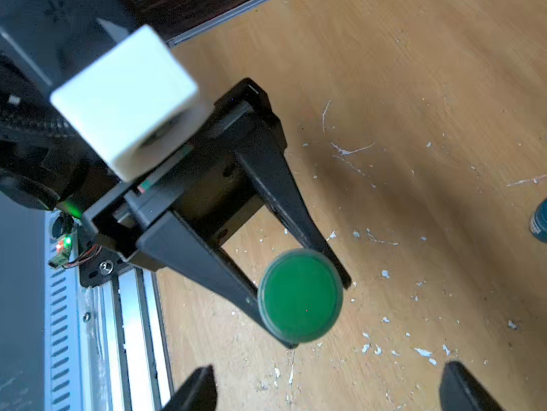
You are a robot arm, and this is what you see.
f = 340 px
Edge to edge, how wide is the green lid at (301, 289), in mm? approximately 31 mm
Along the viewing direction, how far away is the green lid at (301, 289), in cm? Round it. approximately 13 cm
